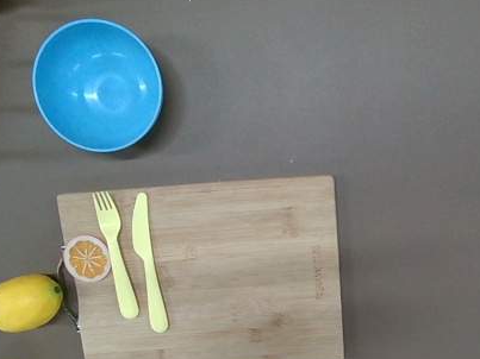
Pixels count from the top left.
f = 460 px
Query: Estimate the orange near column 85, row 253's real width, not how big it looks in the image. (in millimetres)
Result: 55 millimetres.
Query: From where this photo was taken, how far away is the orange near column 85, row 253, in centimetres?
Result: 55.3 centimetres.
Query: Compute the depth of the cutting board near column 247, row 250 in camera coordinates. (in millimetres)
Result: 560 millimetres.
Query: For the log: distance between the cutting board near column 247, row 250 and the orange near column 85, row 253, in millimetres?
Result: 195 millimetres.
